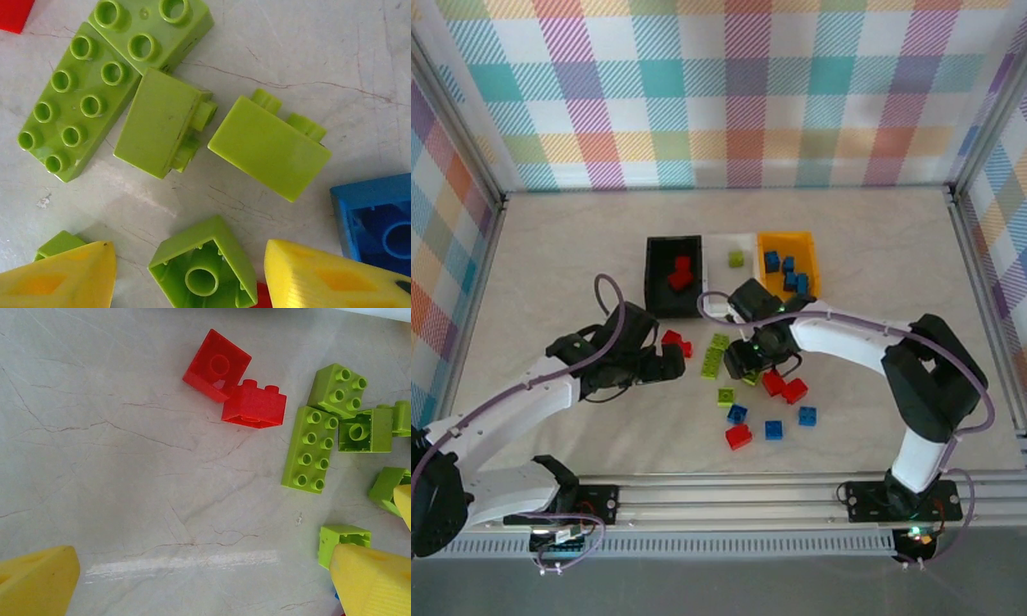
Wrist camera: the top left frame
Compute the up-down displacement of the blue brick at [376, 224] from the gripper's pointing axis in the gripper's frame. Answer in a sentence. In gripper coordinates, the vertical delta from the gripper's pointing axis to the blue brick at [376, 224] is 1.1 centimeters up.
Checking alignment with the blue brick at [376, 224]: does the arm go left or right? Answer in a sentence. For alignment with the blue brick at [376, 224], the direction of travel is right.
